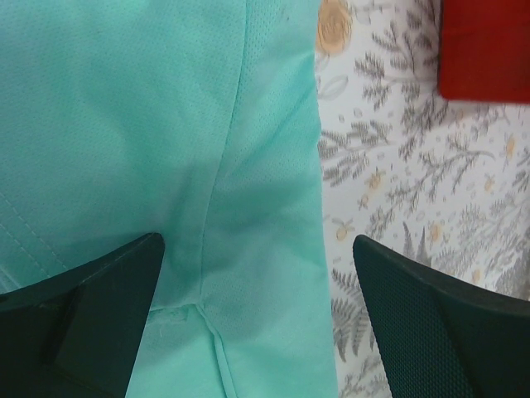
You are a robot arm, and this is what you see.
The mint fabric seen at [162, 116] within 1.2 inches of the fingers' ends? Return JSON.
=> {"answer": false}
